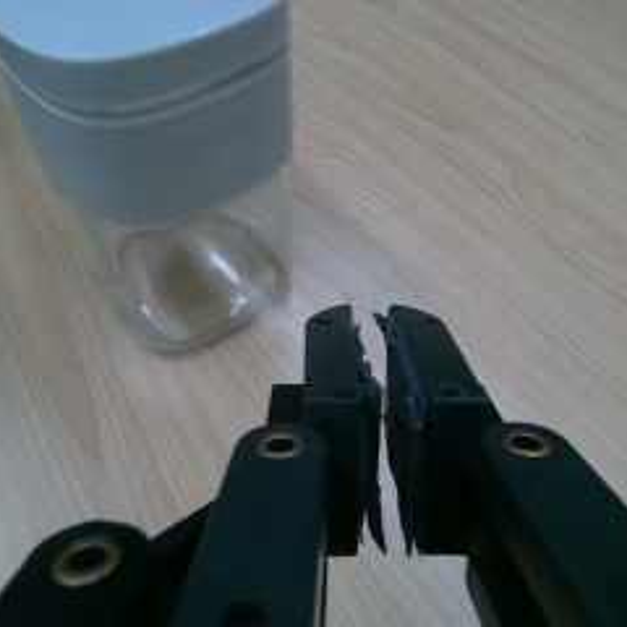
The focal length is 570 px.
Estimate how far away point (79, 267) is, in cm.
24.5
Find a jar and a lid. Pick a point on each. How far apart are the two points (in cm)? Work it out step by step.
Jar: at (150, 82), depth ≈ 13.5 cm
Lid: at (111, 56), depth ≈ 12.9 cm
Gap in the image plane ≈ 0.8 cm
Depth gap = 13.5 - 12.9 = 0.6 cm
Distance = √(gap in the image plane² + depth gap²) = √(0.8² + 0.6²) = 1.0 cm
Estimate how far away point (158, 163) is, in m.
0.151
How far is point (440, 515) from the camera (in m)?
0.078
